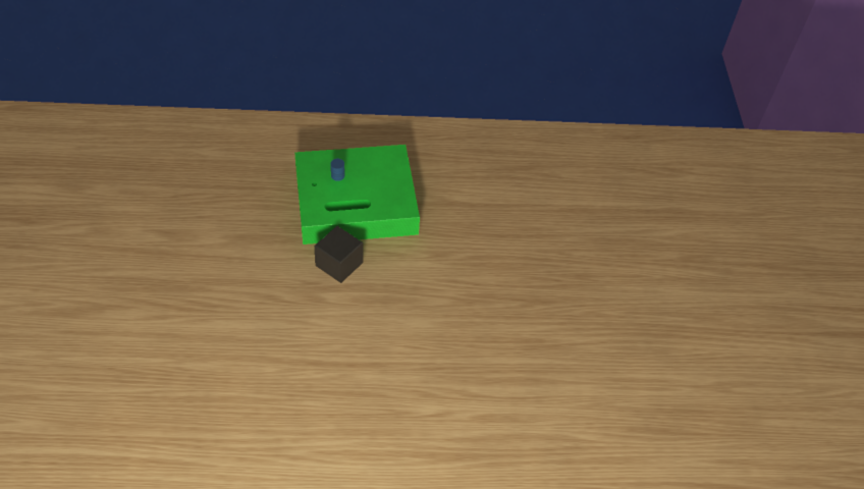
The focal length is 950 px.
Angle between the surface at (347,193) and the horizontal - 0°
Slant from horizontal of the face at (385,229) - 90°
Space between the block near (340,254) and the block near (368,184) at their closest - 0.6 cm
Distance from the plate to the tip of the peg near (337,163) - 2.1 cm
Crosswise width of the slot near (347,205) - 1.4 cm
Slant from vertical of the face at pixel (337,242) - 90°
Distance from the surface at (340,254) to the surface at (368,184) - 11.2 cm
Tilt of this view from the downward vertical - 39°
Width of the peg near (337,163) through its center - 1.6 cm
